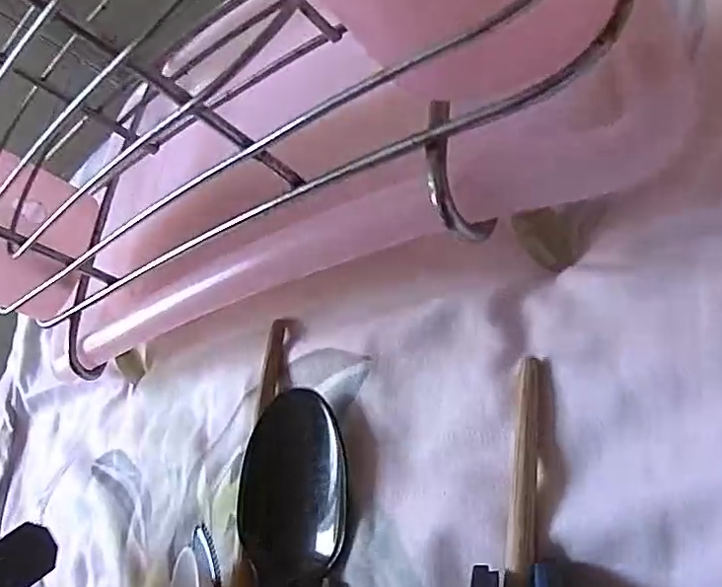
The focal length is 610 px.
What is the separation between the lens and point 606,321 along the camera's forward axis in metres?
0.127

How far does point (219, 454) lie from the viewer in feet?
0.613

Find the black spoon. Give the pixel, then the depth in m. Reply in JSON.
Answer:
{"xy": [295, 485], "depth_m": 0.150}

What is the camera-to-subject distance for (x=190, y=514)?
0.611 feet

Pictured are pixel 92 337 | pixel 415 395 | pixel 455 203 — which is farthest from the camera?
pixel 92 337

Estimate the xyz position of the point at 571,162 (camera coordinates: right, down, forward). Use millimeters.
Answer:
(41, -28, 116)

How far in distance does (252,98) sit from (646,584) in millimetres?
181

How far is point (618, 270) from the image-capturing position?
13.0 cm

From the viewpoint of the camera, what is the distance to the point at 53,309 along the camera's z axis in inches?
9.25

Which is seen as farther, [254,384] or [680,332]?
[254,384]

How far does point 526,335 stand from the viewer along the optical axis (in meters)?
0.138

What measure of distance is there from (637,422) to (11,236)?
0.192 m

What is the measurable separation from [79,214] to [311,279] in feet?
0.383

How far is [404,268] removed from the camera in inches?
6.63

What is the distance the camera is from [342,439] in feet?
0.494

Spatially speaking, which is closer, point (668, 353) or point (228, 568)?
point (668, 353)

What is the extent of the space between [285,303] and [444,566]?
10.0 cm

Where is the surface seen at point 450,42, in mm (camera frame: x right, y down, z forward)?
(14, -47, 106)
